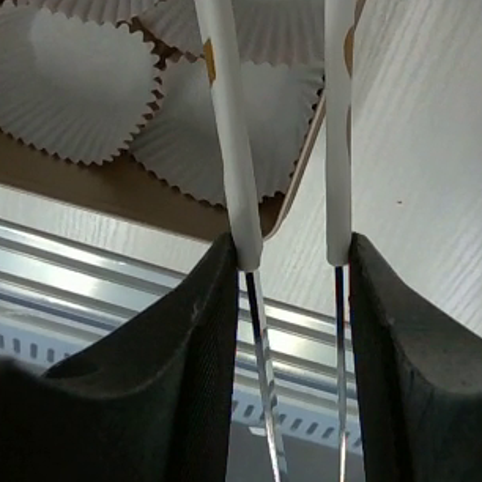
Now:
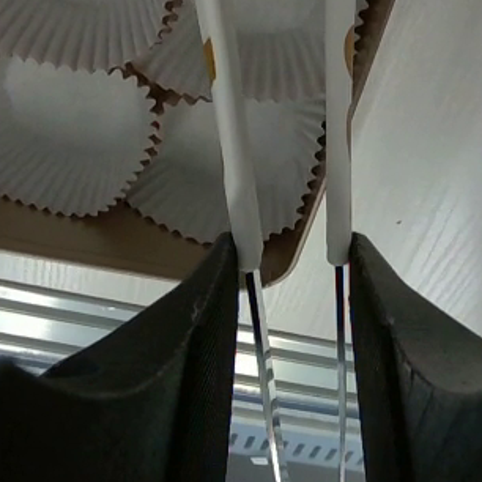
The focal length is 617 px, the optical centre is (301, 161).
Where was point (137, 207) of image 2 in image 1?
[141, 160]
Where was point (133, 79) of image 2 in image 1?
[139, 34]
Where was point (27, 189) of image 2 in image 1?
[41, 135]
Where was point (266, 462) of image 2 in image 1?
[264, 435]
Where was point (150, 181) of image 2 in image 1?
[154, 137]
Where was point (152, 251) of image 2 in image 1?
[149, 202]
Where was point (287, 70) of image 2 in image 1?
[286, 35]
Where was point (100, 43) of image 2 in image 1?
out of view
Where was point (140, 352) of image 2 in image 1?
on the gripper
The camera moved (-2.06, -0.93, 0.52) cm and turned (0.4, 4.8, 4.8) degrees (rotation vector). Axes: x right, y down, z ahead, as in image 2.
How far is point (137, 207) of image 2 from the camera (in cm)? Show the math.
Match in image 1: (141, 160)
Lens distortion: small
With the camera's turn undone = (141, 160) rotated by (-0.4, -4.8, -4.8) degrees = (85, 180)
Disparity in x = 85 - 137 = -52 px
Pixels from centre = 85 - 301 = -216 px
Depth = (focal length * move right - pixels from centre * move ahead) / disparity = (617 * (-2.06) - (-216) * 0.52) / (-52) = (-1271.02 - (-112.32)) / (-52) = -1158.7 / (-52) = 22.3 cm
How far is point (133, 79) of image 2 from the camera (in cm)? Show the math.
Match in image 1: (139, 34)
Lens distortion: small
With the camera's turn undone = (139, 34) rotated by (-0.4, -4.8, -4.8) degrees = (72, 52)
Disparity in x = 72 - 133 = -61 px
Pixels from centre = 72 - 301 = -229 px
Depth = (focal length * move right - pixels from centre * move ahead) / disparity = (617 * (-2.06) - (-229) * 0.52) / (-61) = (-1271.02 - (-119.08)) / (-61) = -1151.94 / (-61) = 18.9 cm
